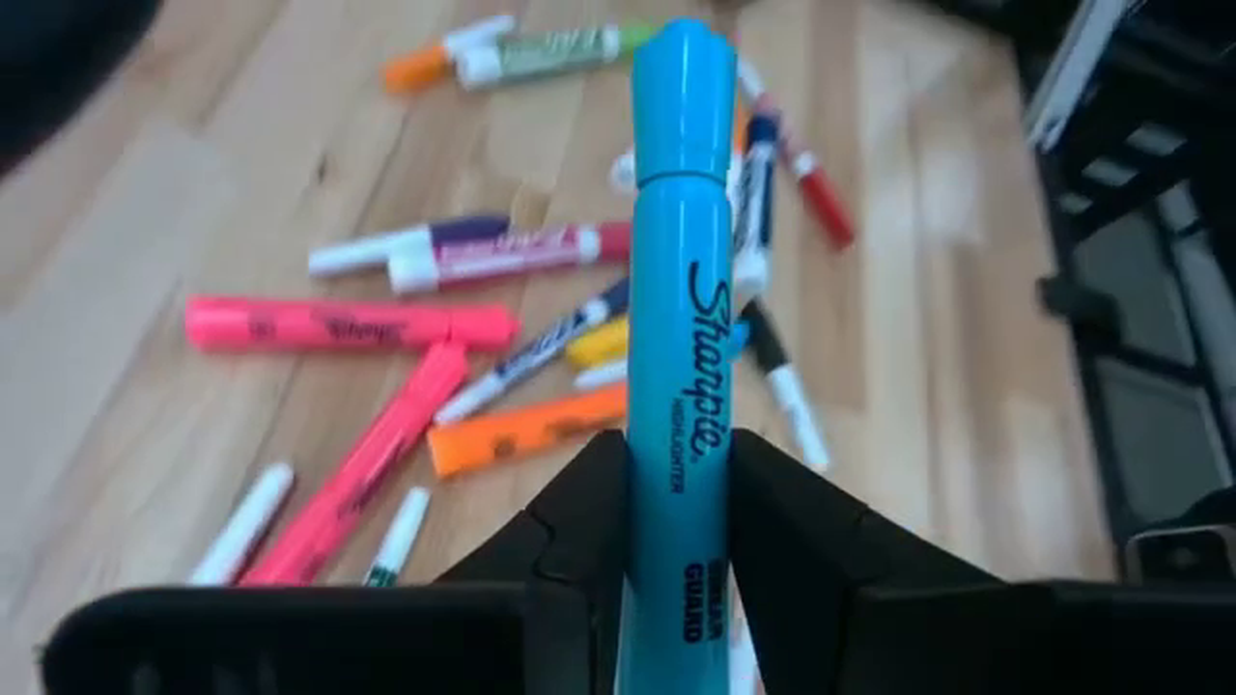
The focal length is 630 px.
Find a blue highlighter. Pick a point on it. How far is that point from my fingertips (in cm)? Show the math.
Where the fingertips would meet: pixel (680, 462), depth ~ 11.0 cm
Blue highlighter: pixel (680, 290), depth ~ 9.5 cm
Forward = object depth - fingertip depth = 9.5 - 11.0 = -1.5 cm
Right of the fingertips ~ -0.1 cm
Down from the fingertips ~ -2.9 cm
Distance = sqrt(forward**2 + right**2 + down**2) = sqrt((-1.5)**2 + (-0.1)**2 + (-2.9)**2) = 3.3 cm
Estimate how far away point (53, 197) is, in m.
0.24
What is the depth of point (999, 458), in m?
0.32
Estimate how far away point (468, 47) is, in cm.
32.5
